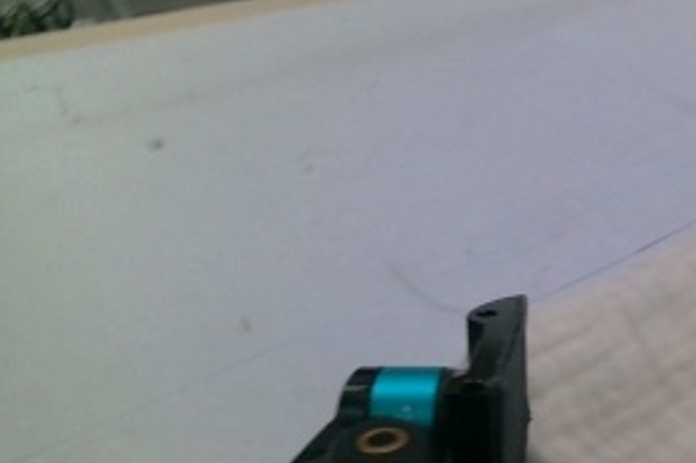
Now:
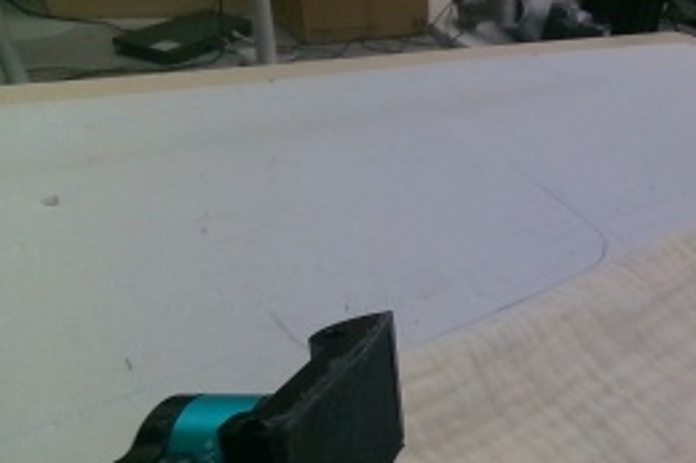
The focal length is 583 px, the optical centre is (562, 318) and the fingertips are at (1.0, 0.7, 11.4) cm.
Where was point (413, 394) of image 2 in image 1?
[562, 361]
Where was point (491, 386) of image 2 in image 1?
[650, 348]
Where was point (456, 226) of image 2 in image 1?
[581, 151]
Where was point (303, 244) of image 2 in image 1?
[413, 180]
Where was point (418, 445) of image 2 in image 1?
[573, 422]
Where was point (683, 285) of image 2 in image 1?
out of view
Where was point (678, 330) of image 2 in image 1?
out of view
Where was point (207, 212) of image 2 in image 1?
[310, 148]
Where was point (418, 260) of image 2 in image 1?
[543, 194]
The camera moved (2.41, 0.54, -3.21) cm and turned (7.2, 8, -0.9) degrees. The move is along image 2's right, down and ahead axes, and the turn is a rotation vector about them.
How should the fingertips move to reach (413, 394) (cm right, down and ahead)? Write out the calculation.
In image 1: (562, 361)
Lens distortion: small
Without the rotation = (562, 361) rotated by (-7.2, -8, 0.9) degrees = (478, 436)
Parallax in x = 478 - 413 = 65 px
Pixels from centre = 478 - 562 = -84 px
Depth = (focal length · move right - pixels from centre · move ahead) / parallax = (583 · 2.41 - (-84) · (-3.21)) / 65 = (1405.03 - 269.64) / 65 = 1135.39 / 65 = 17.5 cm
Right of the camera = (x - centre x) · depth / focal length = (413 - 562) · 17.5 / 583 = -4.5 cm
Down from the camera = (y - centre y) · depth / focal length = (394 - 318) · 17.5 / 583 = 2.3 cm
From the fingertips = (right, down, depth) - fingertips = (-4.5, 2.3, 17.5) - (1.0, 0.7, 11.4) = (-5.5, 1.6, 6.1) cm
Between the fingers? no
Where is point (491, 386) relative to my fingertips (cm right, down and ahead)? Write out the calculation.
In image 1: (650, 348)
Lens distortion: small
Without the rotation = (650, 348) rotated by (-7.2, -8, 0.9) degrees = (567, 422)
Parallax in x = 567 - 491 = 76 px
Pixels from centre = 567 - 562 = 5 px
Depth = (focal length · move right - pixels from centre · move ahead) / parallax = (583 · 2.41 - 5 · (-3.21)) / 76 = (1405.03 - (-16.05)) / 76 = 1421.08 / 76 = 18.7 cm
Right of the camera = (x - centre x) · depth / focal length = (491 - 562) · 18.7 / 583 = -2.3 cm
Down from the camera = (y - centre y) · depth / focal length = (386 - 318) · 18.7 / 583 = 2.2 cm
From the fingertips = (right, down, depth) - fingertips = (-2.3, 2.2, 18.7) - (1.0, 0.7, 11.4) = (-3.3, 1.5, 7.3) cm
Between the fingers? no
